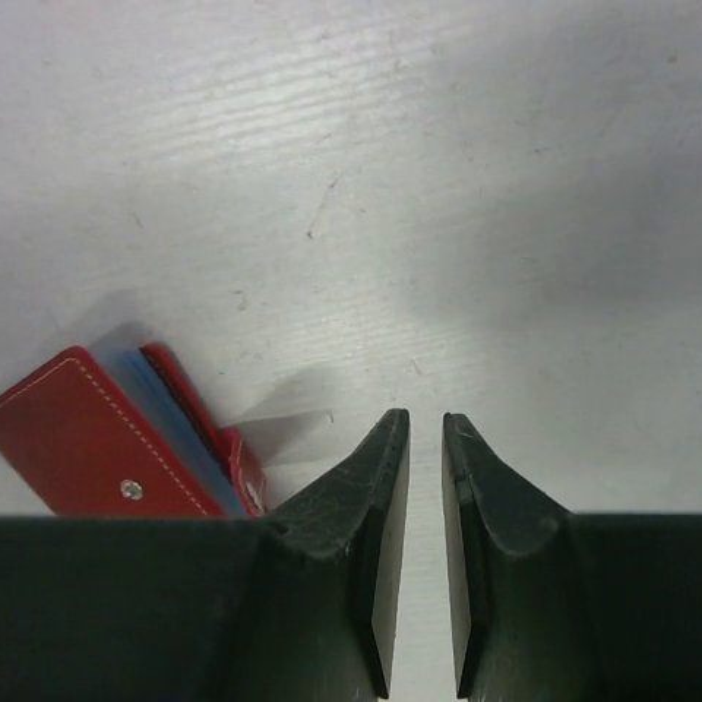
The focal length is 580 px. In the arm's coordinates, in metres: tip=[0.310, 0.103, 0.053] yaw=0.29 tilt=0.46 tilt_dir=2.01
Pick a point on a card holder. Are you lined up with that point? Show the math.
Card holder: pixel (66, 427)
Where the gripper would land: (438, 339)
Gap right in the image ≈ -0.128 m
Gap up in the image ≈ -0.028 m
Image right, in the arm's axes = (cos(yaw), sin(yaw)) = (cos(0.29), sin(0.29)) = (0.958, 0.286)
Image up, in the arm's axes = (-sin(yaw), cos(yaw)) = (-0.286, 0.958)
Move = gap right · image right + gap up · image up = -0.128 · (0.958, 0.286) + (-0.028) · (-0.286, 0.958) = (-0.115, -0.063) m
New position = tip + move = (0.310, 0.103) + (-0.115, -0.063) = (0.195, 0.040) m
Length of the move = √((-0.115)² + (-0.063)²) = 0.131 m
Lined up (within 0.02 m)? 0.131 ≥ 0.02, so no
